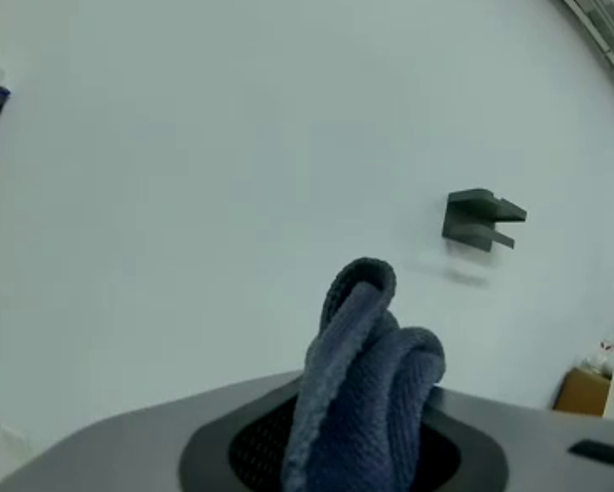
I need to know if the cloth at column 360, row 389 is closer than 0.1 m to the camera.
yes

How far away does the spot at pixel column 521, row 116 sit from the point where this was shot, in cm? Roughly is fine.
55

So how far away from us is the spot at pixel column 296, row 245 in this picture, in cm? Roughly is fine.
42

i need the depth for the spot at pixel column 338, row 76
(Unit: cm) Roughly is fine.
43

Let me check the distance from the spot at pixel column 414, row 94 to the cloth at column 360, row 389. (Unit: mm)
582

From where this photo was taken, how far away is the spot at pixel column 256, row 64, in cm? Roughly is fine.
39

